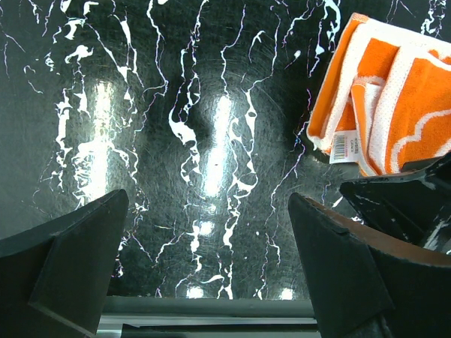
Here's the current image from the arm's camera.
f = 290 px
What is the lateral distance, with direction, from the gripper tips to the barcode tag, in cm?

Right 12.5 centimetres

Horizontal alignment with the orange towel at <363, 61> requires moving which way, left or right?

Right

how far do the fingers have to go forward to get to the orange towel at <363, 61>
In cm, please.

15.2 centimetres

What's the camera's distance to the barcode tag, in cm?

27.2 centimetres

